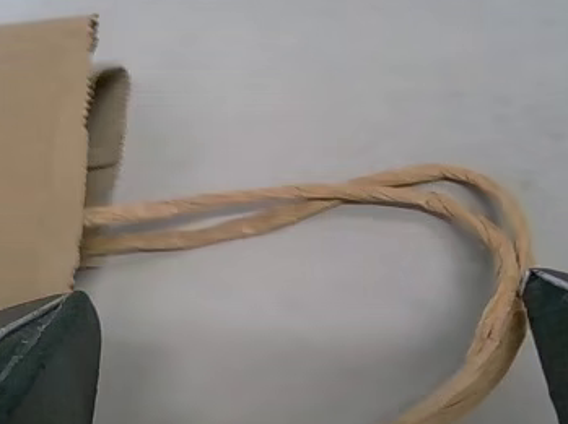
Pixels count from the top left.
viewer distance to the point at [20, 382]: 6.5 cm
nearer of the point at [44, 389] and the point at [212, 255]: the point at [44, 389]
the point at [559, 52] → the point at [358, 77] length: 4.3 cm
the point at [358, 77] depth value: 15.6 cm
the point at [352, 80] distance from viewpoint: 15.6 cm
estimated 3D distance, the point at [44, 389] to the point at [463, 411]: 6.2 cm
